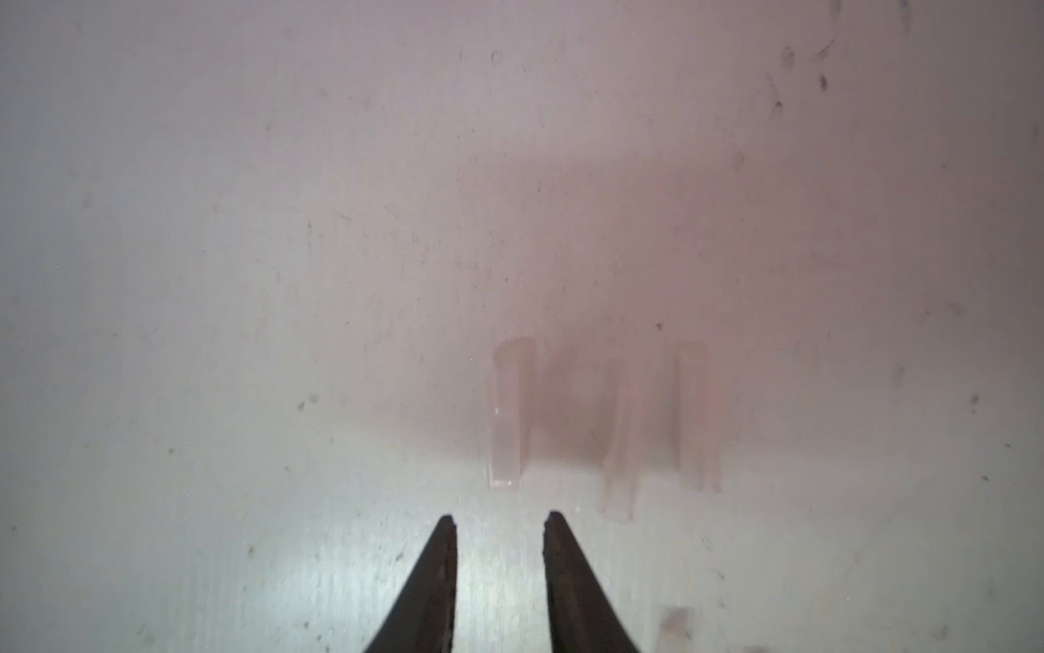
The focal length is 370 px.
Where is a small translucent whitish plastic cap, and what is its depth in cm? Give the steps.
Pixel: (509, 382)
Opposite edges: (487, 410), (530, 414)
Size in pixels = √((530 − 487)² + (414 − 410)²) = 43 px
Physical size ≈ 1.6 cm
Distance = focal length × physical size ÷ size in pixels = 370 × 1.6 ÷ 43 = 13.8 cm
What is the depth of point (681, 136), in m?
0.130
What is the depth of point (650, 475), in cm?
13.1
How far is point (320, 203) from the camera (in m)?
0.135
